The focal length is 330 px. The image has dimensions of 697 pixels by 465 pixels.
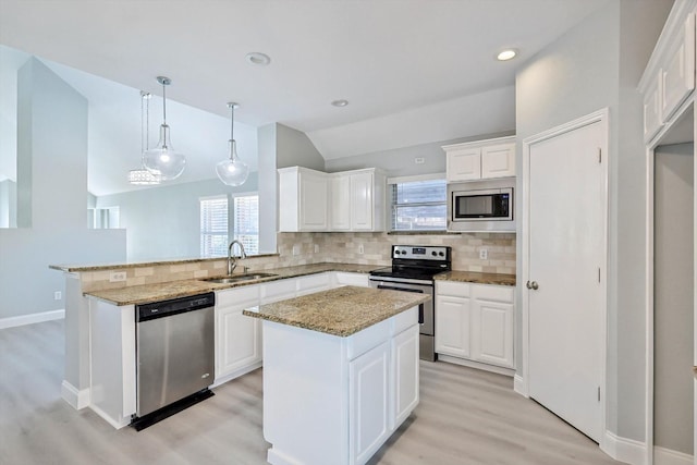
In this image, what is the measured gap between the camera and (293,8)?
81.0 inches

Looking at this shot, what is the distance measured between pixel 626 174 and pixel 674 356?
1070 millimetres

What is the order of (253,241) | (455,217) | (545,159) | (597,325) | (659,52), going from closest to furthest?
(659,52) < (597,325) < (545,159) < (455,217) < (253,241)

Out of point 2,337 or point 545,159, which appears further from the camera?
point 2,337

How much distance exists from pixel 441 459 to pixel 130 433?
2.10 m

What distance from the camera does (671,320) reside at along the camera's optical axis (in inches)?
72.8

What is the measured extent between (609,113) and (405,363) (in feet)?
6.80

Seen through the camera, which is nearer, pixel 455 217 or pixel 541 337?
pixel 541 337

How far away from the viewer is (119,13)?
2.07 meters

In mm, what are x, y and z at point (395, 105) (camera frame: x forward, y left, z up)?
(3689, -536, 1442)

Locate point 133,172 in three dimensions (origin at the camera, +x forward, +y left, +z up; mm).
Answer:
(5035, 3323, 925)

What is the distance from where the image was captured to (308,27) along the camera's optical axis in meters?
2.26

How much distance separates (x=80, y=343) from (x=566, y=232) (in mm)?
3808

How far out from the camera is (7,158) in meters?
8.15

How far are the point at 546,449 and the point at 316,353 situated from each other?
1.65m

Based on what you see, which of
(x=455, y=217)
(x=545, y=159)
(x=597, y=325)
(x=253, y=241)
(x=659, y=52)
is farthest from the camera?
(x=253, y=241)

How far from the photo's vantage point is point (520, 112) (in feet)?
9.23

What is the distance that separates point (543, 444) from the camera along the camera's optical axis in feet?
6.98

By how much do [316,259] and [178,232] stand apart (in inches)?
191

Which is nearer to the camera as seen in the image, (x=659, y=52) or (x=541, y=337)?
(x=659, y=52)

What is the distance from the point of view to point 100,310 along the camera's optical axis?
2.48 meters

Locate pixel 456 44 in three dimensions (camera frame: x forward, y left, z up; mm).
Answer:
(2461, -818, 1423)

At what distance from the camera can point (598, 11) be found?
6.84 feet
